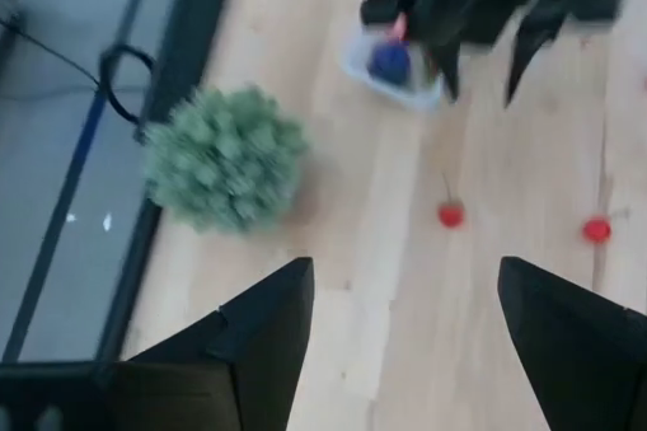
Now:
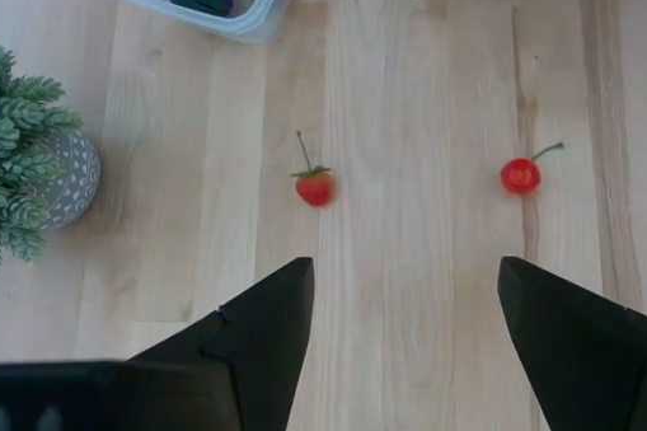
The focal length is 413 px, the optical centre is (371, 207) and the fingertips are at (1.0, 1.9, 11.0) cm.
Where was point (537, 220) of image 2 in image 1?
[604, 262]
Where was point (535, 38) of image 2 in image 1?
[617, 135]
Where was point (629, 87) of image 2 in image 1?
out of view
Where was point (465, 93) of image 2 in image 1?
[564, 165]
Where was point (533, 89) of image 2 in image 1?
[612, 170]
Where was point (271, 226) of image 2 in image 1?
[414, 237]
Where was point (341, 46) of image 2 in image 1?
[479, 118]
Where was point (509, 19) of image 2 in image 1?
[601, 119]
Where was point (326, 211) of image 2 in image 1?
[455, 232]
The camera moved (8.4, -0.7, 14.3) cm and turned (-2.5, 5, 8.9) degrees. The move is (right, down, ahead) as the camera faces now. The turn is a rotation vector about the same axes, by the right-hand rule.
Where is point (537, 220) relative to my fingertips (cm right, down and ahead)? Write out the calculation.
Match in image 1: (604, 262)
Lens distortion: small, but there's too little parallax to triangulate reliably
Depth by eye ≈ 27.4 cm
Right of the camera = (x - centre x) × depth / focal length = (537 - 371) × 27.4 / 413 = 11.0 cm
Down from the camera = (y - centre y) × depth / focal length = (220 - 207) × 27.4 / 413 = 0.9 cm
Offset = (right, down, depth) - fingertips = (11.0, 0.9, 27.4) - (1.0, 1.9, 11.0) = (10.0, -1.0, 16.4) cm
Is that point where the fingertips would close? no
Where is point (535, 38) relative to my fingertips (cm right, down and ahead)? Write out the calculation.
Match in image 1: (617, 135)
Lens distortion: small
Corrected for the turn = (617, 135) rotated by (2.5, -5, -8.9) degrees = (558, 87)
Parallax in y = 87 - 38 = 49 px
Pixels from centre = 87 - 207 = -120 px
Depth = (focal length × move down - pixels from centre × move ahead) / parallax = (413 × (-0.7) - (-120) × 14.3) / 49 = (-289.1 - (-1716)) / 49 = 1426.9 / 49 = 29.1 cm
Right of the camera = (x - centre x) × depth / focal length = (535 - 371) × 29.1 / 413 = 11.6 cm
Down from the camera = (y - centre y) × depth / focal length = (38 - 207) × 29.1 / 413 = -11.9 cm
Offset = (right, down, depth) - fingertips = (11.6, -11.9, 29.1) - (1.0, 1.9, 11.0) = (10.6, -13.8, 18.1) cm
Is that point where the fingertips would close? no
